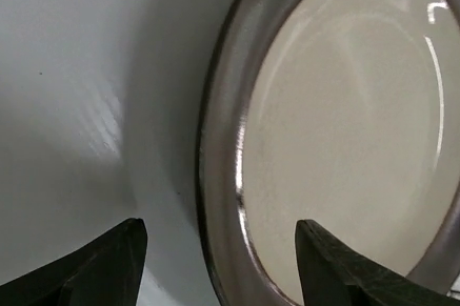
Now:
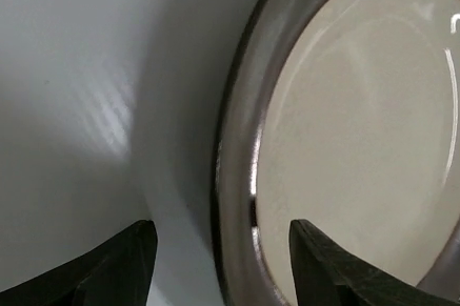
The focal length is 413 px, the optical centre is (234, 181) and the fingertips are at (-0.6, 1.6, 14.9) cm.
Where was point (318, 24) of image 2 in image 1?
[297, 18]
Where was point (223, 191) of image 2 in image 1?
[207, 175]
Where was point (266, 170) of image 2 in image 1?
[252, 158]
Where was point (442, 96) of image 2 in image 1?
[427, 87]
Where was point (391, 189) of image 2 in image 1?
[378, 181]
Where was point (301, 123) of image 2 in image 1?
[286, 114]
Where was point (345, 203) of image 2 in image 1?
[332, 193]
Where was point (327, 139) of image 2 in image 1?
[312, 130]
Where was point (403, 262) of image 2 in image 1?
[394, 252]
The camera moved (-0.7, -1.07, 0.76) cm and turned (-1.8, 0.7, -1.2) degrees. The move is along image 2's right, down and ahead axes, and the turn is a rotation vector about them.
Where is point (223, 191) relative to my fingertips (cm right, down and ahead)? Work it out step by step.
In image 1: (207, 175)
Lens distortion: small
Corrected for the turn = (207, 175) rotated by (1.8, -0.7, 1.2) degrees = (202, 161)
Parallax in y = 161 - 191 = -30 px
Pixels from centre = 161 - 181 = -20 px
Depth = (focal length * move down - pixels from centre * move ahead) / parallax = (413 * (-1.07) - (-20) * 0.76) / (-30) = (-441.91 - (-15.2)) / (-30) = -426.71 / (-30) = 14.2 cm
Right of the camera = (x - centre x) * depth / focal length = (223 - 234) * 14.2 / 413 = -0.4 cm
Down from the camera = (y - centre y) * depth / focal length = (191 - 181) * 14.2 / 413 = 0.3 cm
Offset = (right, down, depth) - fingertips = (-0.4, 0.3, 14.2) - (-0.6, 1.6, 14.9) = (0.2, -1.3, -0.7) cm
Is that point where the fingertips would close? maybe
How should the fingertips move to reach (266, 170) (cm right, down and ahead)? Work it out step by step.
In image 1: (252, 158)
Lens distortion: small
Corrected for the turn = (252, 158) rotated by (1.8, -0.7, 1.2) degrees = (248, 145)
Parallax in y = 145 - 170 = -25 px
Pixels from centre = 145 - 181 = -36 px
Depth = (focal length * move down - pixels from centre * move ahead) / parallax = (413 * (-1.07) - (-36) * 0.76) / (-25) = (-441.91 - (-27.36)) / (-25) = -414.55 / (-25) = 16.6 cm
Right of the camera = (x - centre x) * depth / focal length = (266 - 234) * 16.6 / 413 = 1.3 cm
Down from the camera = (y - centre y) * depth / focal length = (170 - 181) * 16.6 / 413 = -0.4 cm
Offset = (right, down, depth) - fingertips = (1.3, -0.4, 16.6) - (-0.6, 1.6, 14.9) = (1.9, -2.0, 1.7) cm
Is that point where the fingertips would close? no
